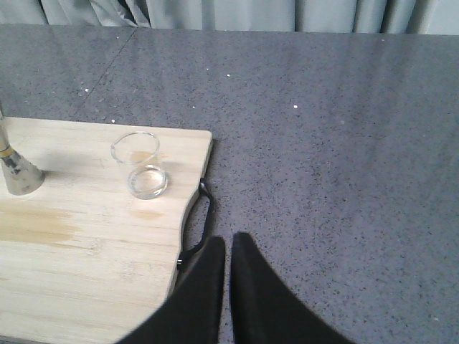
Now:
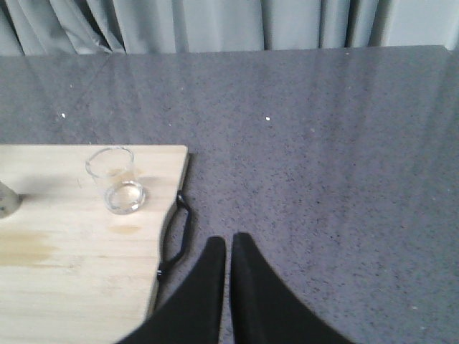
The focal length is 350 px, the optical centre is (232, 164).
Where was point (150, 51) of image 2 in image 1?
[176, 27]
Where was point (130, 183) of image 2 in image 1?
[154, 167]
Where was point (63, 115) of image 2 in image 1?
[87, 90]
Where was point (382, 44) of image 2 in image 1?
[421, 32]
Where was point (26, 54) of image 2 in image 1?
[50, 23]
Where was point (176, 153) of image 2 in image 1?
[199, 139]
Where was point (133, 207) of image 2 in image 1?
[155, 192]
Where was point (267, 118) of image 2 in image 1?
[295, 106]
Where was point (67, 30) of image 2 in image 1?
[92, 1]
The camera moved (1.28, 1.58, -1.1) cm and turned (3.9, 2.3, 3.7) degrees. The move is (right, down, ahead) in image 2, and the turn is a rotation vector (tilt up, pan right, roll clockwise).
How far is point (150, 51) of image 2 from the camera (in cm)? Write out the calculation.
In image 1: (176, 27)
Lens distortion: small
Corrected for the turn = (176, 27) rotated by (-3.9, -2.3, -3.7) degrees = (155, 57)
Disparity in y = 57 - 51 = 6 px, too small to triangulate
Depth ~ 75.1 cm
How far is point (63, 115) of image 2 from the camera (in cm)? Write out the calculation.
In image 1: (87, 90)
Lens distortion: small
Corrected for the turn = (87, 90) rotated by (-3.9, -2.3, -3.7) degrees = (68, 123)
Disparity in y = 123 - 115 = 8 px, too small to triangulate
Depth ~ 57.9 cm
